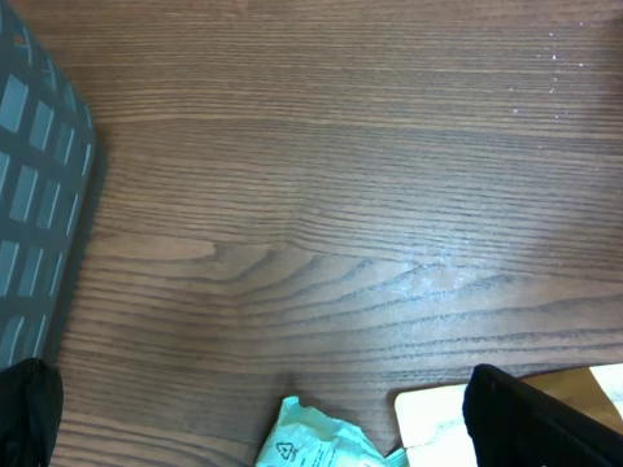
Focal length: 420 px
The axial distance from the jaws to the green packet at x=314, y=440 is three inches.
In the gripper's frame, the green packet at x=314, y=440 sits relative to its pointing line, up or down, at five inches down.
